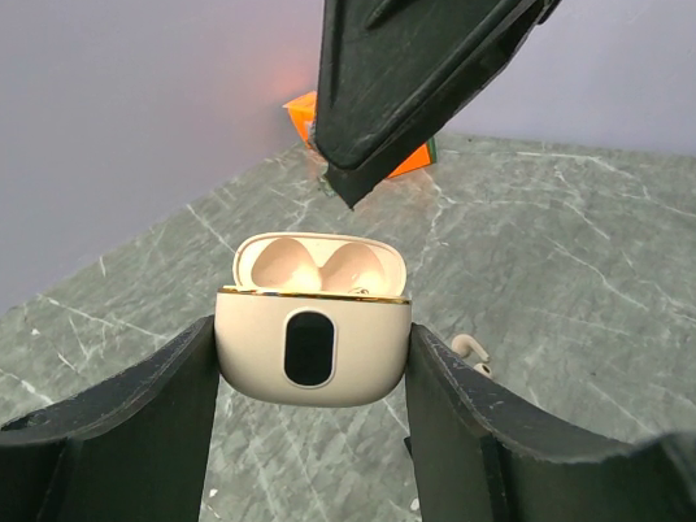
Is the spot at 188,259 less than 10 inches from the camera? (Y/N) N
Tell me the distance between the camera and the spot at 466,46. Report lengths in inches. approx. 4.9 inches
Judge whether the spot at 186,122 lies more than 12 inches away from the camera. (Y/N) Y
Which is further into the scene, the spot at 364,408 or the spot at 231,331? the spot at 364,408
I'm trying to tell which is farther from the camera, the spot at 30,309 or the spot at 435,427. the spot at 30,309
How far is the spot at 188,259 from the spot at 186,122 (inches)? approx. 9.2 inches
